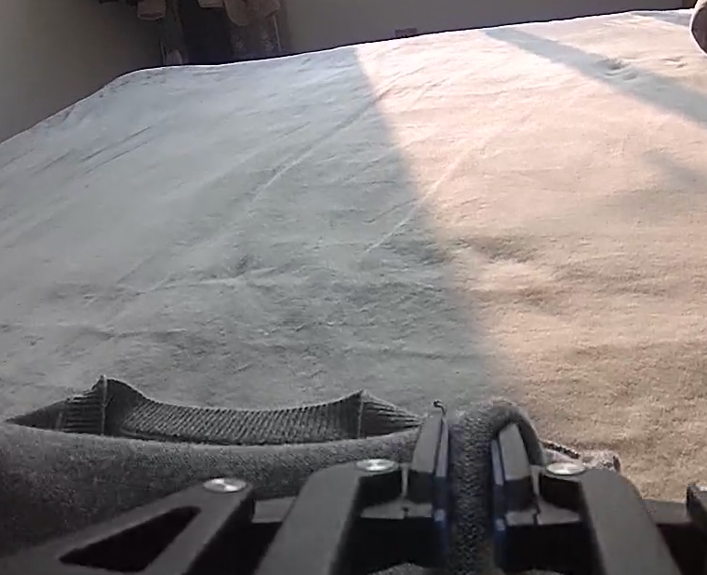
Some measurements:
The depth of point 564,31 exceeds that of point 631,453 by 87.8 centimeters.
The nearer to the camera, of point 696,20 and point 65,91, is point 696,20.
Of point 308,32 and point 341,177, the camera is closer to point 341,177.
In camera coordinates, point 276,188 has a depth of 59.8 centimeters.
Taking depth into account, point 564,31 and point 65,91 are 180.6 centimeters apart.
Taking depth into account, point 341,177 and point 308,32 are 212.1 centimeters apart.
